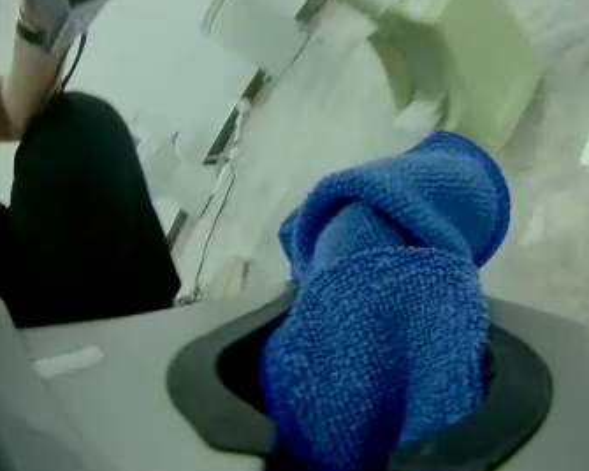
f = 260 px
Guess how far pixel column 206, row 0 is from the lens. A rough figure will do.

142 centimeters.

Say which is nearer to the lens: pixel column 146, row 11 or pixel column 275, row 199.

Pixel column 275, row 199.

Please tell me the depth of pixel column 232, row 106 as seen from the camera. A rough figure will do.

183 centimeters.

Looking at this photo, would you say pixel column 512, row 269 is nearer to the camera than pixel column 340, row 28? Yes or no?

Yes.

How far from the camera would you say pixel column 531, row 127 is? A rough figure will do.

12 centimeters.

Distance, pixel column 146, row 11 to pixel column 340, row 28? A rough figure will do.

167 centimeters.

